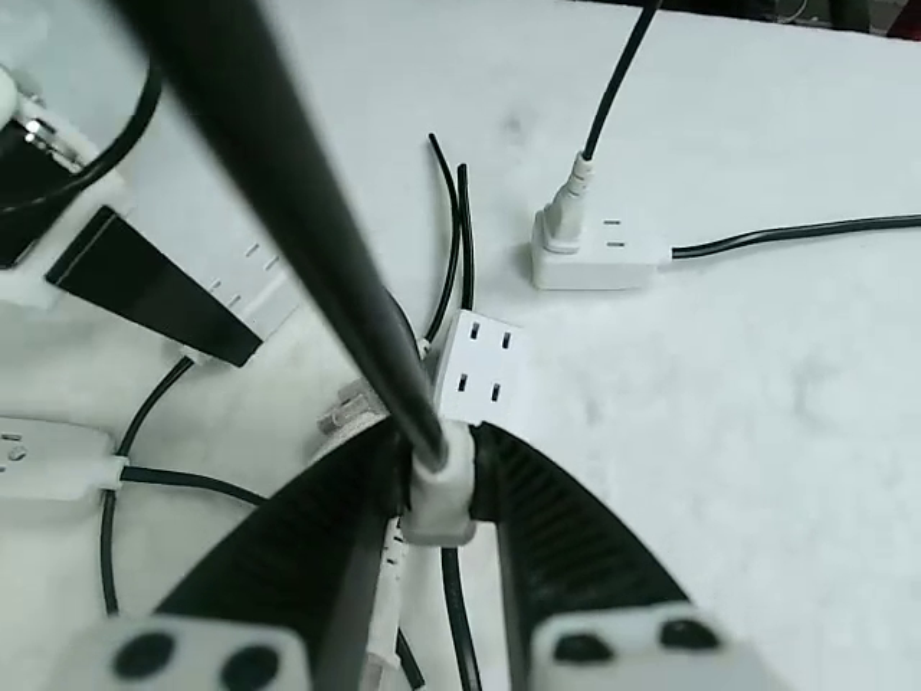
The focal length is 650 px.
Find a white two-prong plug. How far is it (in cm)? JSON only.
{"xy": [583, 251], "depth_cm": 26.1}
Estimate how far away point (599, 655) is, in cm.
7.3
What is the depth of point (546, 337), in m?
0.260
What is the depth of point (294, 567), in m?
0.089
